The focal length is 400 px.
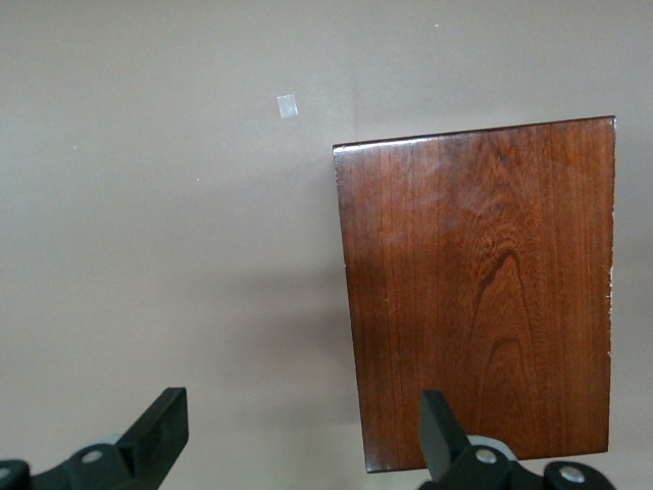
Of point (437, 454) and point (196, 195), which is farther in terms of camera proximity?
point (196, 195)

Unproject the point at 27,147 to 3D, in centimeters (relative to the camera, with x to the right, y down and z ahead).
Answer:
(-43.9, -14.8, 56.8)

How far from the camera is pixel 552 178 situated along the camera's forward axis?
0.362 metres

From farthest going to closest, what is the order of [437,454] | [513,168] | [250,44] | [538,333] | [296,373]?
[296,373] > [250,44] > [538,333] > [513,168] > [437,454]

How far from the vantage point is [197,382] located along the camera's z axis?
62.9 cm

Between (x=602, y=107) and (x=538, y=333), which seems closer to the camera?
(x=538, y=333)

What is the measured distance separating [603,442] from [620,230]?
319 millimetres

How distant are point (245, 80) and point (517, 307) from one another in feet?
1.479

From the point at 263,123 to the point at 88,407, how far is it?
53.7cm

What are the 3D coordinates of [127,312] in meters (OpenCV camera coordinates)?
(-0.315, 0.099, 0.611)

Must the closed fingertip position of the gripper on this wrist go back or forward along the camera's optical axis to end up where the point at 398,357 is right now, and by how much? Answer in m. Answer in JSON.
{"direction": "forward", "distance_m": 0.230}

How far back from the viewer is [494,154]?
359 millimetres

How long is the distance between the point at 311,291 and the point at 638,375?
1.746ft

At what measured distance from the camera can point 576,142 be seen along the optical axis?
356mm

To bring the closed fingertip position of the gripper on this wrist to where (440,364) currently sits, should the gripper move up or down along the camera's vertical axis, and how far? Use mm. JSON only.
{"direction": "down", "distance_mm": 54}

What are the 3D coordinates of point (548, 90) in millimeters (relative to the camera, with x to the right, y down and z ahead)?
(304, -221, 546)

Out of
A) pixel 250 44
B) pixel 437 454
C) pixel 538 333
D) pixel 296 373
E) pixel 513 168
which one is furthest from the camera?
pixel 296 373

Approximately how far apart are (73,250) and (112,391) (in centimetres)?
23.4

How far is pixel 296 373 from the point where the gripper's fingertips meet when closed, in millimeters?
481

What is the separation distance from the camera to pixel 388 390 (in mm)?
401

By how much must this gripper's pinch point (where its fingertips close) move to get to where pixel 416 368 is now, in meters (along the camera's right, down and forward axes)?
(0.098, 0.057, 0.232)

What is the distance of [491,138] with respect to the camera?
0.356 m

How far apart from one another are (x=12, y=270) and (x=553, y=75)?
0.843 m

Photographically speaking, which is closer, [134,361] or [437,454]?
[437,454]

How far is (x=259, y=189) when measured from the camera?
1.886 ft

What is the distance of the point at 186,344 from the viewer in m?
0.619

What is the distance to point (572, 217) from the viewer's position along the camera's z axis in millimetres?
368
